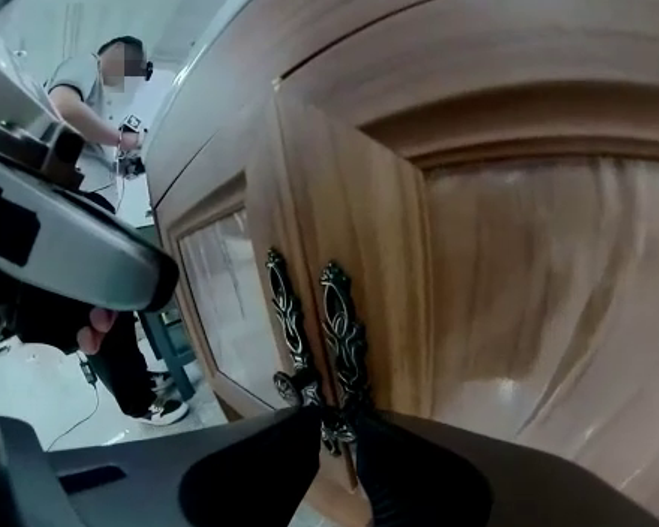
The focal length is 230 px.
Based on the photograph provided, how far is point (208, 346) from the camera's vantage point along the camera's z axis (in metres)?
0.29

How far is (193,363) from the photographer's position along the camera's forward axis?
110.5cm

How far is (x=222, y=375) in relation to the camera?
27.2 cm

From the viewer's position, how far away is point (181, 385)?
2.637 feet

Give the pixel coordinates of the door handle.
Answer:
(334, 322)

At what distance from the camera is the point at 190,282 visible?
265 millimetres

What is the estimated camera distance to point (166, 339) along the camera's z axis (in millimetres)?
814

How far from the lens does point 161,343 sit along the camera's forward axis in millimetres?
794

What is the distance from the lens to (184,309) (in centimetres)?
29.5
